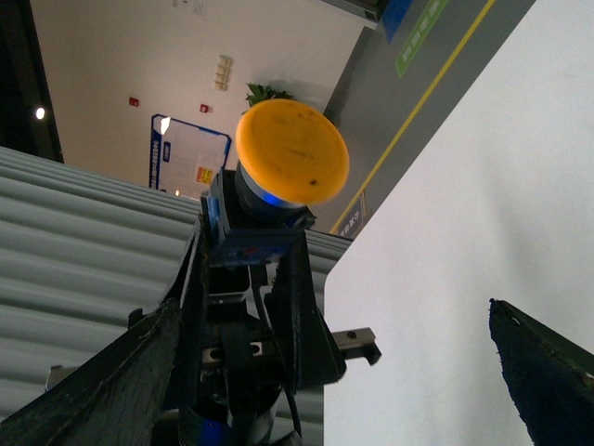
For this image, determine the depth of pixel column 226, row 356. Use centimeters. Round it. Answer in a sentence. The depth is 18 cm.
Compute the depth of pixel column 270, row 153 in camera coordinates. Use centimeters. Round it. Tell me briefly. Roughly 11 cm.
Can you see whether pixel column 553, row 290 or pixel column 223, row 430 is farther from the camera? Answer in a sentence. My answer is pixel column 553, row 290.
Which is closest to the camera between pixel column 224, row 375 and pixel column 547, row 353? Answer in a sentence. The closer one is pixel column 547, row 353.
